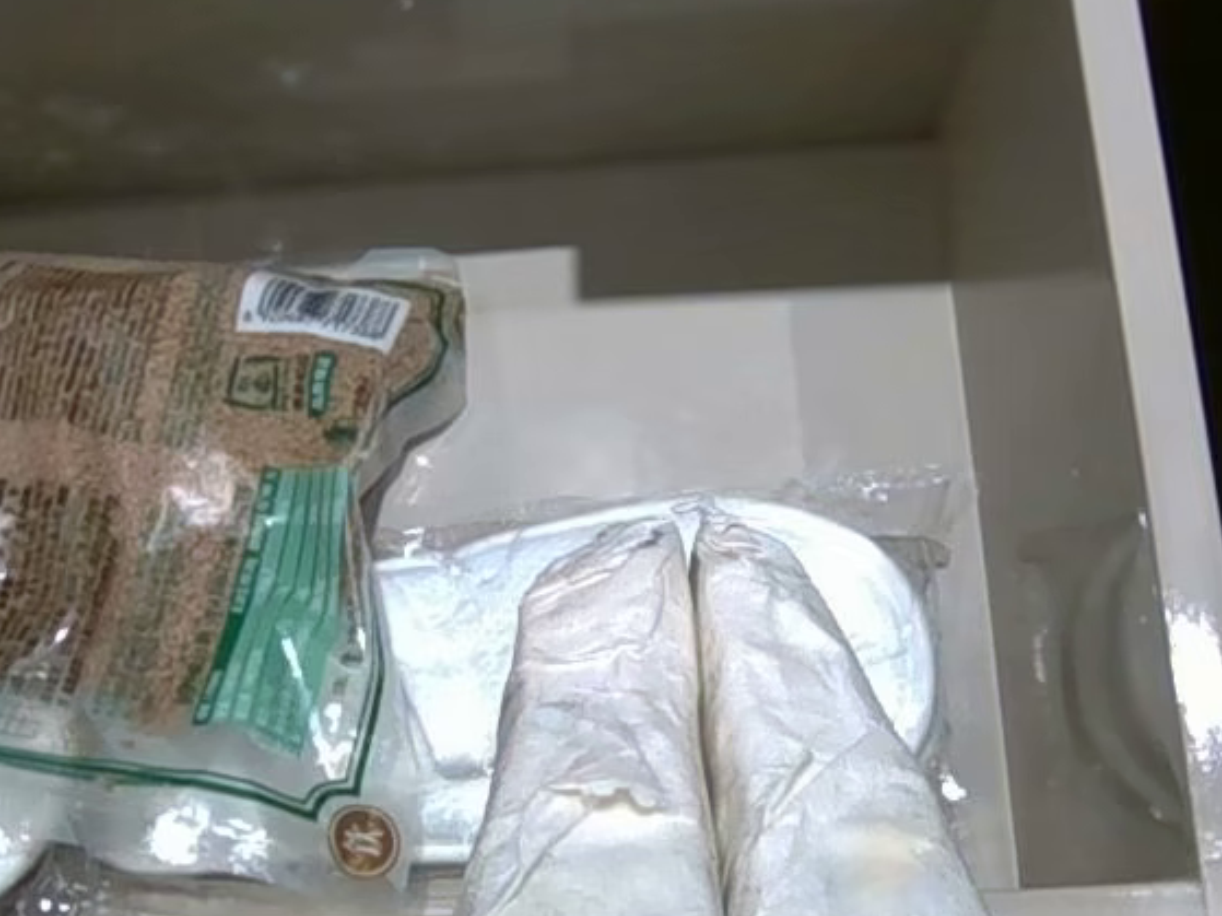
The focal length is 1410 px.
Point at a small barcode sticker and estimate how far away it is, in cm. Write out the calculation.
Location: (357, 315)
Endpoints: (242, 300), (402, 322)
Size in pixels = √((402 - 242)² + (322 - 300)²) = 162 px
Actual size ≈ 5.4 cm
Distance = focal length × actual size / size in pixels = 1410 × 5.4 / 162 = 47.0 cm
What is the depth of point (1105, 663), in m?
0.363
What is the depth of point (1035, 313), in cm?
40.2
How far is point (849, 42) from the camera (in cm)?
44.4
